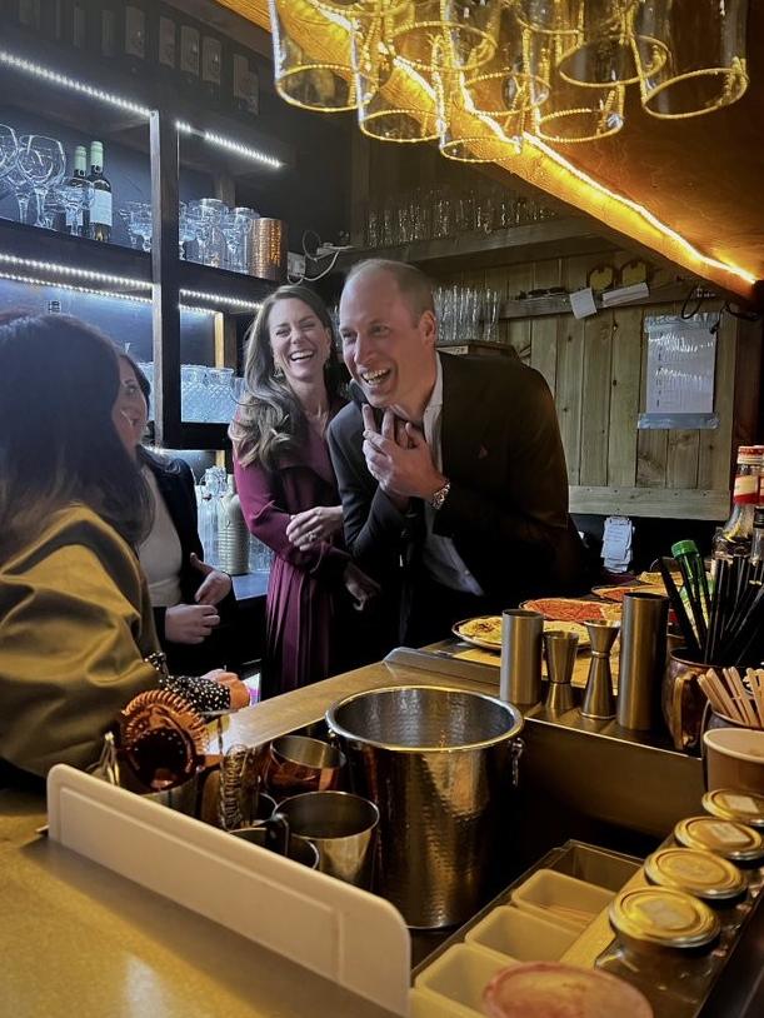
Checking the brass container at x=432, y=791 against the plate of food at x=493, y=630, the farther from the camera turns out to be the plate of food.
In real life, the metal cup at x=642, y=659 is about 0.15m long.
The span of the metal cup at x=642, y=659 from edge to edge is 0.05m.
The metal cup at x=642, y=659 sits 1.33m from the camera.
